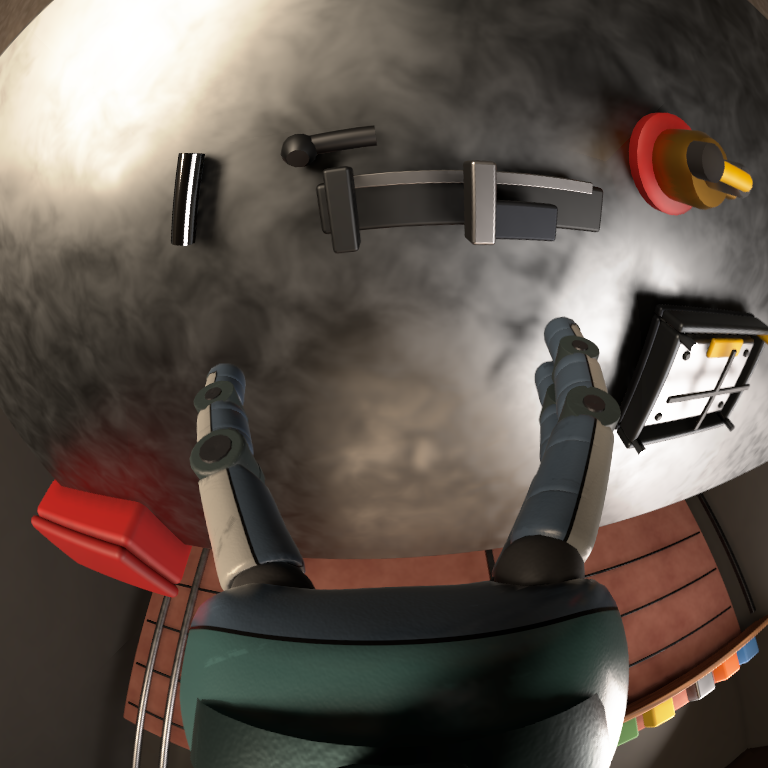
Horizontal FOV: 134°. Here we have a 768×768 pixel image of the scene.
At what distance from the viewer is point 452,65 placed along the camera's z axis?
154mm

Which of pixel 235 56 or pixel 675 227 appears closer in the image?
pixel 235 56

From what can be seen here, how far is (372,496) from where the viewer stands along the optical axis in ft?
1.473

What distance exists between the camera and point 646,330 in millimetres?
283

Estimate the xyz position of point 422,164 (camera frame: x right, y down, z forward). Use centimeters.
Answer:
(2.8, -16.2, 20.5)

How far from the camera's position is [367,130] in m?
0.178

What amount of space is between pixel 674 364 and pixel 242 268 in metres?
0.453

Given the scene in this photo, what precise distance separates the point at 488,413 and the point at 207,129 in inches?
15.23

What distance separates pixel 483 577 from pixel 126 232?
250.1 centimetres

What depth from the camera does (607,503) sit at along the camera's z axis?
504mm

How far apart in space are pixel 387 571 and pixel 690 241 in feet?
7.951

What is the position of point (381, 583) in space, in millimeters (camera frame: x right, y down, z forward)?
(-18, 1405, 2026)

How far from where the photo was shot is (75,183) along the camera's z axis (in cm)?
17.7

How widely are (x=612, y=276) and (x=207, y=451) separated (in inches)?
13.35

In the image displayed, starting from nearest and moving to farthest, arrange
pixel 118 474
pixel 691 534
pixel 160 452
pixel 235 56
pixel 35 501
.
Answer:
pixel 235 56
pixel 160 452
pixel 118 474
pixel 35 501
pixel 691 534

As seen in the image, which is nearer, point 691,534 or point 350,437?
point 350,437

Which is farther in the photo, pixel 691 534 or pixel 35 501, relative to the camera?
pixel 691 534

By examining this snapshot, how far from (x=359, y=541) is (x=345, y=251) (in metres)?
0.498

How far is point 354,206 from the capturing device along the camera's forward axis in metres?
0.193

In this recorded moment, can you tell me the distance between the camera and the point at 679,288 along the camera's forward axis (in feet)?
0.816

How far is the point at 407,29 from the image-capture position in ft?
0.445

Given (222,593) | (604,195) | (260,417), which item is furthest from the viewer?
(260,417)

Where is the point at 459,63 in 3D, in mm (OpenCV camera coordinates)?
(54, -231, 152)
